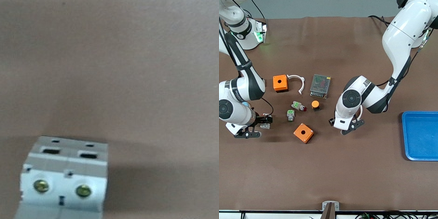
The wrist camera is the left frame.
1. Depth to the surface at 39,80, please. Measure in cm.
18.4
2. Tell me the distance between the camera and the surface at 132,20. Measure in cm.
17.4
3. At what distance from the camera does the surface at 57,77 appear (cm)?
18.3
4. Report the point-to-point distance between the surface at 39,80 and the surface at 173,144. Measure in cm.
7.8
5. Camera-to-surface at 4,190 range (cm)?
20.4
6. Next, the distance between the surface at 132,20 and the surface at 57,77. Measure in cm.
4.7
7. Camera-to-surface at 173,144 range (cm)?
19.3
